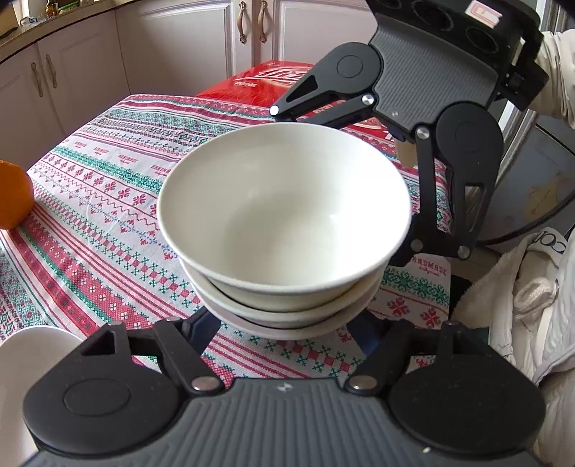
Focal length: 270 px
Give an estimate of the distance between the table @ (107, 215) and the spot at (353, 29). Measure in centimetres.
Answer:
Approximately 72.3 centimetres.
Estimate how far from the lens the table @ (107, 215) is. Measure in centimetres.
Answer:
Approximately 22.9 centimetres.
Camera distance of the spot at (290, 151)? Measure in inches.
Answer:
Approximately 6.0 inches.
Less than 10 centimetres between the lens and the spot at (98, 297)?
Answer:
No.
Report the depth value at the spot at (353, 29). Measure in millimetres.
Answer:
Approximately 535 millimetres.
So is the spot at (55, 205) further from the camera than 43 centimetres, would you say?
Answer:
No.
